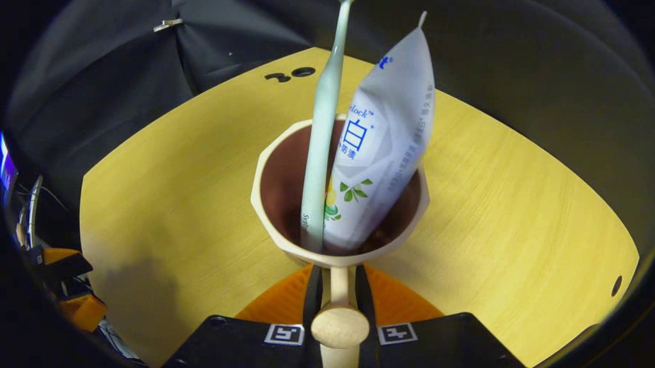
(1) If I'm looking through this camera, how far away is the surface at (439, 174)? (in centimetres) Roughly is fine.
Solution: 24
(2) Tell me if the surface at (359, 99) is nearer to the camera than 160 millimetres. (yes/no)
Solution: yes
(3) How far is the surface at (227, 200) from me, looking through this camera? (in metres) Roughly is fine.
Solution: 0.24
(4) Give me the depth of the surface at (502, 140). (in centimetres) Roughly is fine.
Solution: 25
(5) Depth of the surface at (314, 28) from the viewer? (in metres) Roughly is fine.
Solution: 0.42
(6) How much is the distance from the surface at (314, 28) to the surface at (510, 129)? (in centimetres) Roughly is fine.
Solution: 48
